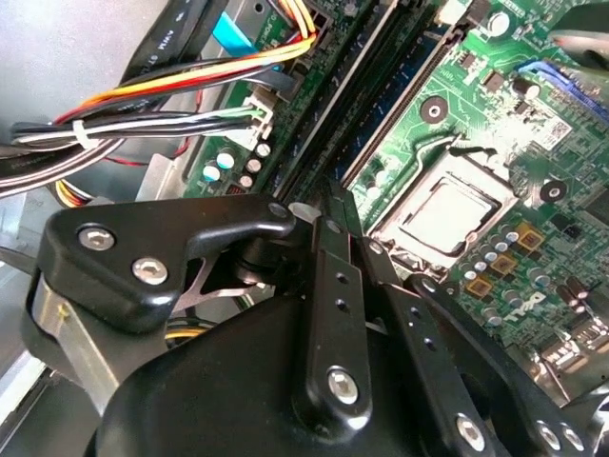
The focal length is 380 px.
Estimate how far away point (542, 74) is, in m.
0.147
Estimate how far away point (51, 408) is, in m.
0.204
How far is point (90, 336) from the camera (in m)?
0.066
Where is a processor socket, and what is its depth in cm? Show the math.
Position in the image: (432, 224)
Opposite edges: (401, 255), (487, 169)
Size in pixels = √((487 - 401)² + (255 - 169)²) = 122 px
Actual size ≈ 6.0 cm
Depth = focal length × actual size / size in pixels = 380 × 6.0 / 122 = 18.7 cm
